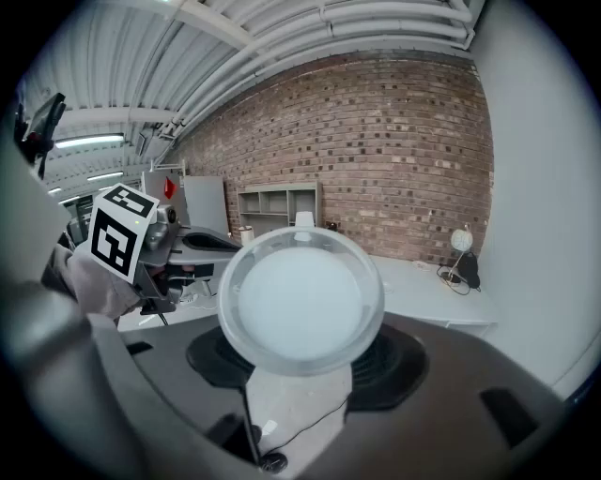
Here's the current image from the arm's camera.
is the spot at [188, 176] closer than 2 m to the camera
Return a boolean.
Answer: true
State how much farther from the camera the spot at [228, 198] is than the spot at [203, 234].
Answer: 1.508 m
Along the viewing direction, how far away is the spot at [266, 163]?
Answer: 1.297 m
